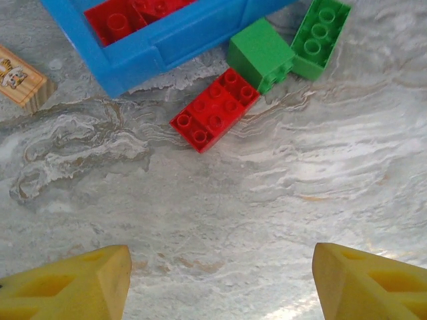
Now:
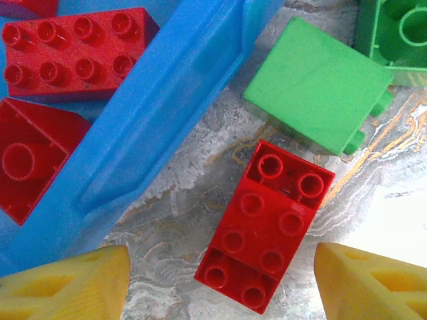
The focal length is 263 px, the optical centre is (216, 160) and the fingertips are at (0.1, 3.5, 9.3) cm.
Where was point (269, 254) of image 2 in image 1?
[216, 117]
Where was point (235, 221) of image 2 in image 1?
[204, 98]
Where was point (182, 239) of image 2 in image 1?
[164, 115]
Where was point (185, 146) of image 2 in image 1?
[187, 67]
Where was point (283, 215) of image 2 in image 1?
[229, 101]
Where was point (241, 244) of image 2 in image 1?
[203, 108]
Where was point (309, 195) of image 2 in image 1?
[245, 96]
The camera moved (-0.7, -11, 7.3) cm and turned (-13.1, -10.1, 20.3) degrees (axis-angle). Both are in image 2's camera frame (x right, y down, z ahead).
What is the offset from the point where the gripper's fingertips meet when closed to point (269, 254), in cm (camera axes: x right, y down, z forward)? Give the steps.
Same point in image 1: (216, 117)
Lens distortion: small
Without the rotation = (216, 117) rotated by (13.1, 10.1, -20.3) degrees = (236, 46)
Disparity in y = 46 − 254 = -208 px
Pixels from centre = 46 − 160 = -114 px
Depth = (focal length × move down − pixels from centre × move ahead) ÷ disparity = (263 × (-11) − (-114) × 7.3) ÷ (-208) = (-2893 − (-832.2)) ÷ (-208) = -2060.8 ÷ (-208) = 9.9 cm
Right of the camera = (x − centre x) × depth ÷ focal length = (269 − 216) × 9.9 ÷ 263 = 2.0 cm
Down from the camera = (y − centre y) × depth ÷ focal length = (254 − 160) × 9.9 ÷ 263 = 3.5 cm
From the fingertips = (right, down, depth) − fingertips = (2.0, 3.5, 9.9) − (0.1, 3.5, 9.3) = (1.9, 0.0, 0.6) cm
Between the fingers? maybe
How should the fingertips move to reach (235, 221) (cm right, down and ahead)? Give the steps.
Same point in image 1: (204, 98)
Lens distortion: small
Without the rotation = (204, 98) rotated by (13.1, 10.1, -20.3) degrees = (217, 31)
Disparity in y = 31 − 221 = -190 px
Pixels from centre = 31 − 160 = -129 px
Depth = (focal length × move down − pixels from centre × move ahead) ÷ disparity = (263 × (-11) − (-129) × 7.3) ÷ (-190) = (-2893 − (-941.7)) ÷ (-190) = -1951.3 ÷ (-190) = 10.3 cm
Right of the camera = (x − centre x) × depth ÷ focal length = (235 − 216) × 10.3 ÷ 263 = 0.7 cm
Down from the camera = (y − centre y) × depth ÷ focal length = (221 − 160) × 10.3 ÷ 263 = 2.4 cm
From the fingertips = (right, down, depth) − fingertips = (0.7, 2.4, 10.3) − (0.1, 3.5, 9.3) = (0.6, -1.1, 1.0) cm
Between the fingers? maybe
